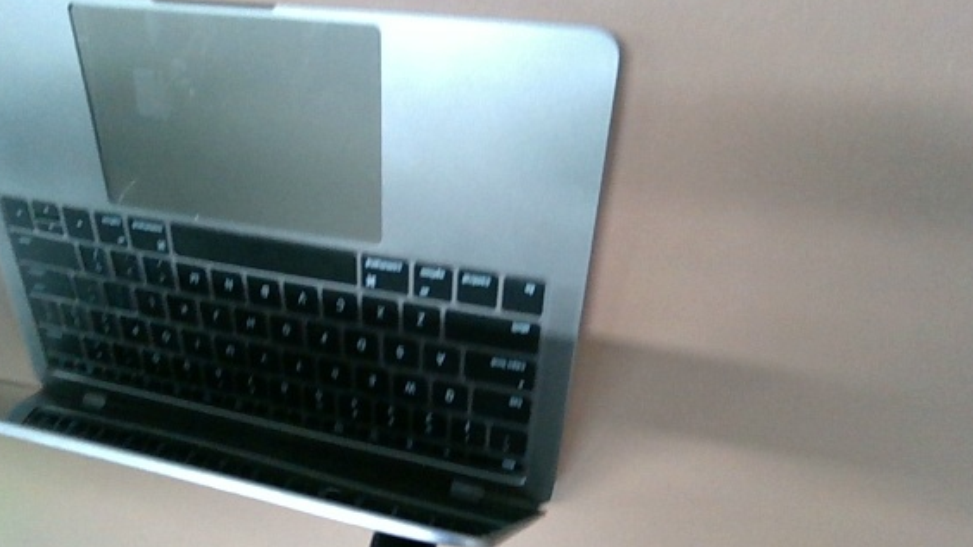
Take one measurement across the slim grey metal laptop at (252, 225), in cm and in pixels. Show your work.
True size ≈ 20.6 cm
Opposite edges: (234, 491), (267, 5)
Size in pixels = √((267 − 234)² + (491 − 5)²) = 487 px
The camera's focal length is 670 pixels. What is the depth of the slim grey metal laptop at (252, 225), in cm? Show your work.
Distance = focal length × true size ÷ size in pixels = 670 × 20.6 ÷ 487 = 28.3 cm
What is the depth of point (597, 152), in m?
0.23
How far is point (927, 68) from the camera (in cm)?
20.3
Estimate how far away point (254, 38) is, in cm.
25.1
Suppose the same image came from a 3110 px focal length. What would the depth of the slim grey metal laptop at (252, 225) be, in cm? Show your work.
Distance = focal length × true size ÷ size in pixels = 3110 × 20.6 ÷ 487 = 131.6 cm
